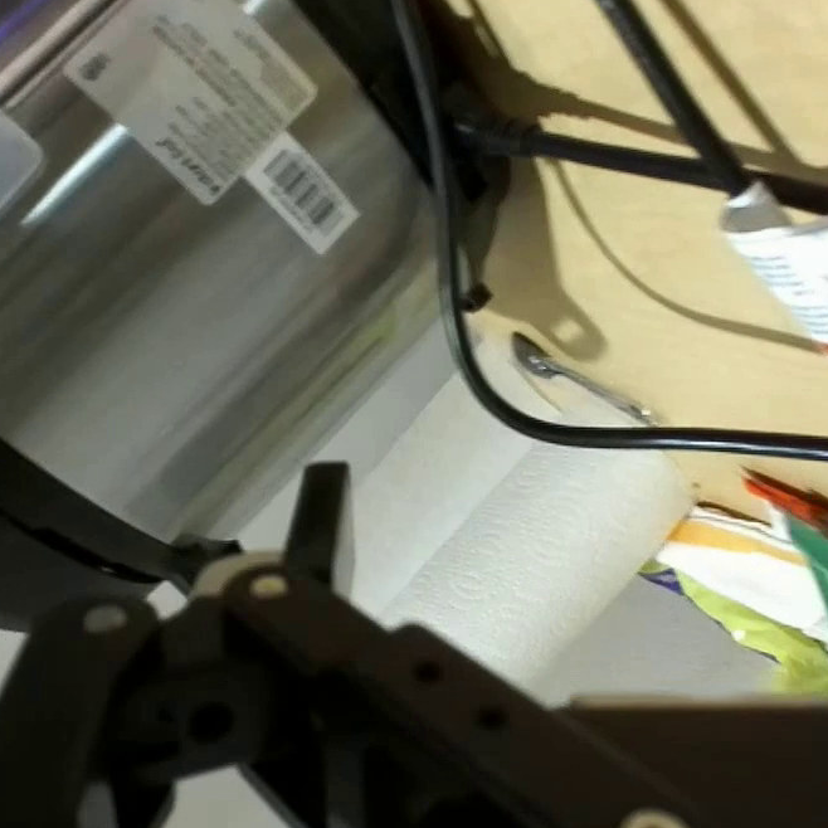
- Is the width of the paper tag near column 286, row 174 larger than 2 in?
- no
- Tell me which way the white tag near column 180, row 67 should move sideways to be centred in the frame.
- right
